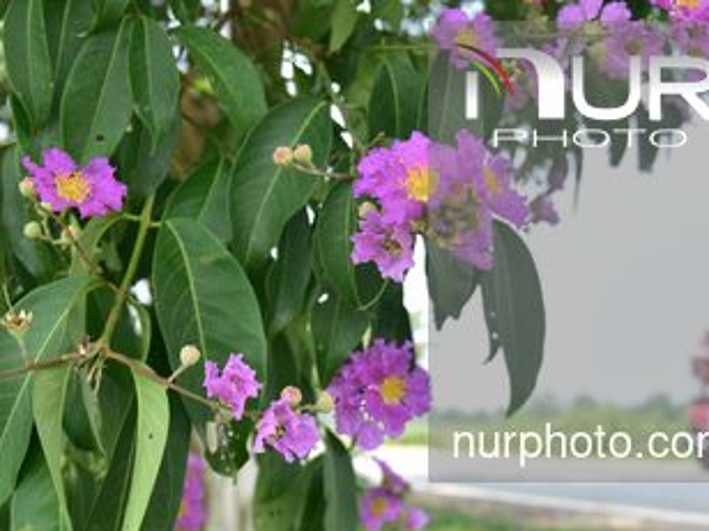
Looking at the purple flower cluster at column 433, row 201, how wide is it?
0.083m
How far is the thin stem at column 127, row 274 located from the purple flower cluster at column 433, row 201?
0.177m
